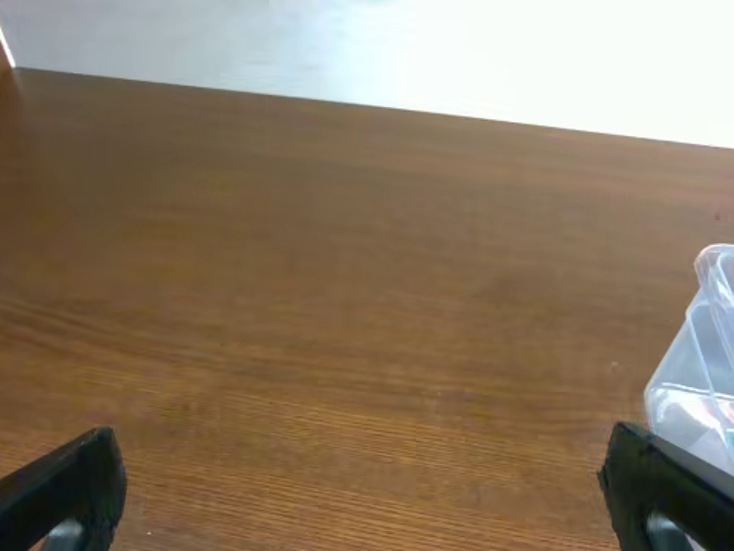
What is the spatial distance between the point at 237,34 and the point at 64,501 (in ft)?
1.949

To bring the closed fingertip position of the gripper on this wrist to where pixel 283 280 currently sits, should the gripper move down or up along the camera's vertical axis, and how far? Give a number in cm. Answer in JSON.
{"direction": "up", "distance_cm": 3.0}

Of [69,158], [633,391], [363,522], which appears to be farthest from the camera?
[69,158]

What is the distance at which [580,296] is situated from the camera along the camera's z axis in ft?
1.167

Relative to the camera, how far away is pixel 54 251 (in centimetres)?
36.8

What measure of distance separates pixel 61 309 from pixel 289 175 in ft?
0.731

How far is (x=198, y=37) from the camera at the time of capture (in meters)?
0.582

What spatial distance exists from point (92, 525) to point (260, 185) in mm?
387

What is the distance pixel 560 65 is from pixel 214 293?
44.0cm

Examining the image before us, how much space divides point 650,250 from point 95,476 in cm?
42.3

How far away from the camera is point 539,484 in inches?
9.76

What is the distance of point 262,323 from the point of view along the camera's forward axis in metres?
0.322

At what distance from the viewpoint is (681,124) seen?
551 millimetres

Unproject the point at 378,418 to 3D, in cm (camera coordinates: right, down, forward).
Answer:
(0.6, 7.9, 27.3)

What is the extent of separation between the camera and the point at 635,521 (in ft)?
0.279

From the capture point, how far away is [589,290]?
360 millimetres

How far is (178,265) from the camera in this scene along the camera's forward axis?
361mm

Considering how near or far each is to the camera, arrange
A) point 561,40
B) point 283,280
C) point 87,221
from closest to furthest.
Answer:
1. point 283,280
2. point 87,221
3. point 561,40

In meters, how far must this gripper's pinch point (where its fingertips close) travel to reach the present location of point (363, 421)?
0.182

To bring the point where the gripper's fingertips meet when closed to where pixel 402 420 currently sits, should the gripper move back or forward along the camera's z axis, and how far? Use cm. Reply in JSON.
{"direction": "forward", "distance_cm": 17.8}

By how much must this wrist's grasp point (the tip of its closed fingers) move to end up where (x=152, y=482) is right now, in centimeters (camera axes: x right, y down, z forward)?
(-10.4, 6.7, 14.4)

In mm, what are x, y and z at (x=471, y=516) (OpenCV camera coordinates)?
(50, 115, 235)

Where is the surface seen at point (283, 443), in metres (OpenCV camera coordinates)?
(-0.044, 0.088, 0.259)

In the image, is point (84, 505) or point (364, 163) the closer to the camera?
point (84, 505)

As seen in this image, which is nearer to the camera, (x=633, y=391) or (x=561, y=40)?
(x=633, y=391)

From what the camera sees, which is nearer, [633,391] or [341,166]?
[633,391]

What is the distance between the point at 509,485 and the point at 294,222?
0.255 m
